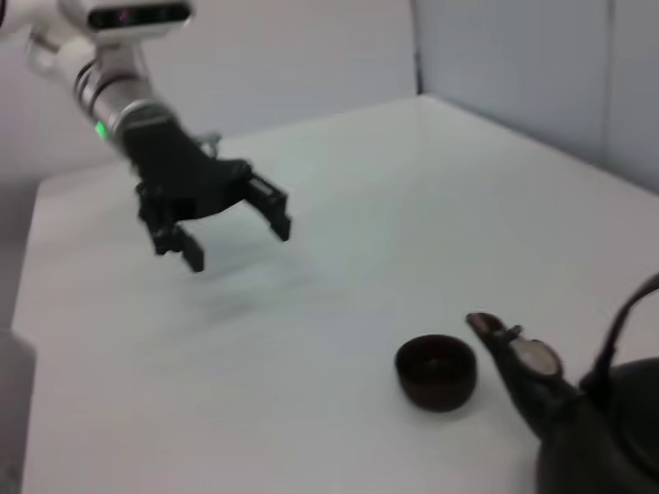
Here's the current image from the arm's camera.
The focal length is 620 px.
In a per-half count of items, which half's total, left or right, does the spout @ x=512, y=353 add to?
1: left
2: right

2

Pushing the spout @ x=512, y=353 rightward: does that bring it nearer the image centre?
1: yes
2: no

2

